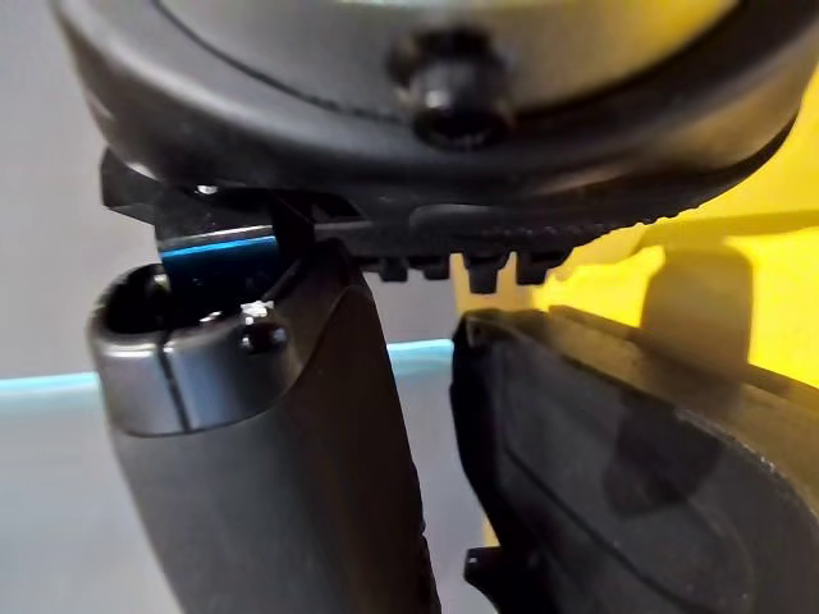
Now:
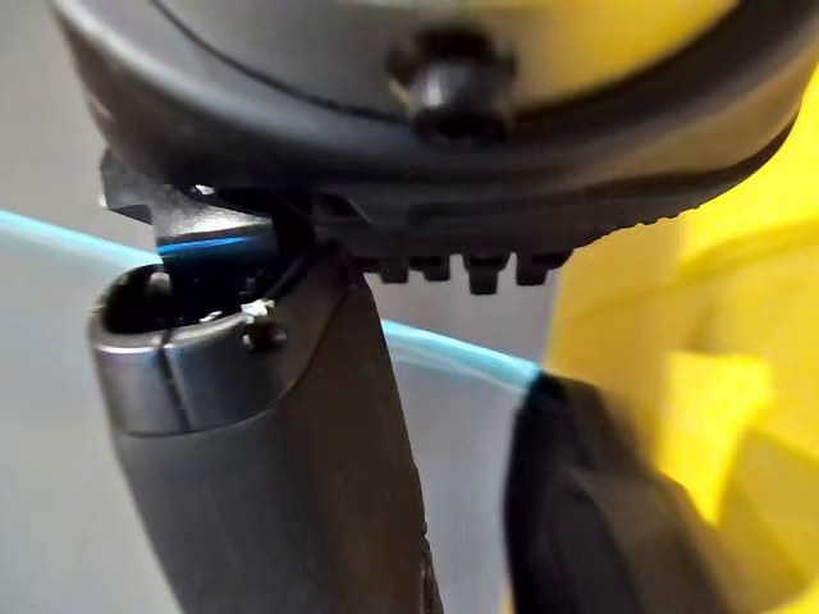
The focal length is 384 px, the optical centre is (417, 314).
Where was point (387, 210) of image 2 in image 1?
on the gripper
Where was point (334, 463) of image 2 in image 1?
on the gripper
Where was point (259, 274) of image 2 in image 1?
on the gripper
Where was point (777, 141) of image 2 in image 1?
on the gripper
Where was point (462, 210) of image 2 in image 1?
on the gripper
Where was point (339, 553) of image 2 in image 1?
on the gripper
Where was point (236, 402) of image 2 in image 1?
on the gripper
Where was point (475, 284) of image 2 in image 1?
on the gripper
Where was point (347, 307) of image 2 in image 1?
on the gripper
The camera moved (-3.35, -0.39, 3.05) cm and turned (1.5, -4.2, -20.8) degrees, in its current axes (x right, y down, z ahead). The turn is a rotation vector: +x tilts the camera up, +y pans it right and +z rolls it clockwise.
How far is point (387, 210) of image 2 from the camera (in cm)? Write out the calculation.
In image 1: it moves with the camera, so can't triangulate
Estimated depth ≈ 6.9 cm
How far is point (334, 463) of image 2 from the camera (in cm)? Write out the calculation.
In image 1: it moves with the camera, so can't triangulate
Estimated depth ≈ 6.1 cm
